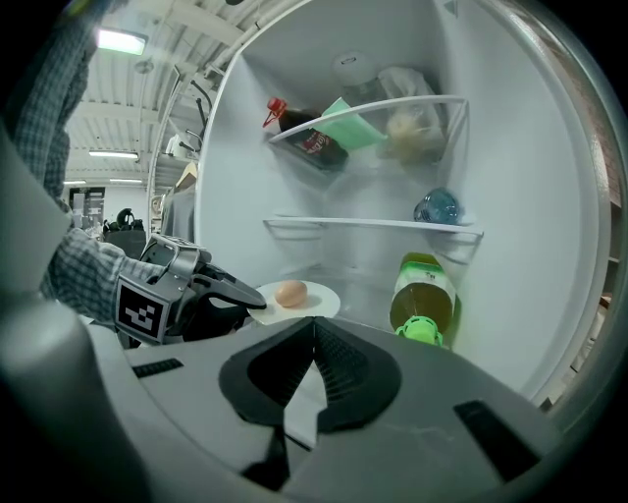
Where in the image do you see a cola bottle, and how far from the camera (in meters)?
x=304, y=137, 0.31 metres
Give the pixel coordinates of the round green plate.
not in the image
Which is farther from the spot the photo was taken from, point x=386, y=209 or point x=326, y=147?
point x=386, y=209
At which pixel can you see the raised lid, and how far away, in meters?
no raised lid in view
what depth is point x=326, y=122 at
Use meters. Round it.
approx. 0.24 metres
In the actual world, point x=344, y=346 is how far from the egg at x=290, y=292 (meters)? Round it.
approx. 0.16 metres
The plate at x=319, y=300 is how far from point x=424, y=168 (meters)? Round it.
approx. 0.49 metres
